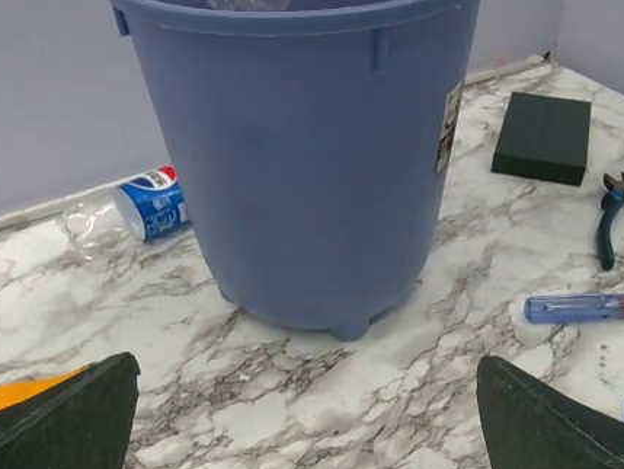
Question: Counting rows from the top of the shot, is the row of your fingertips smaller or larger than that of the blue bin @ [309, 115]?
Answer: The row number is larger for the fingertips.

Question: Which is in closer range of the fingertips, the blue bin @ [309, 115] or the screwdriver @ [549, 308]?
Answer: Closest is the blue bin.

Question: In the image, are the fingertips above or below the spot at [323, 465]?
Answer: In the image, the fingertips are above the spot at [323, 465].

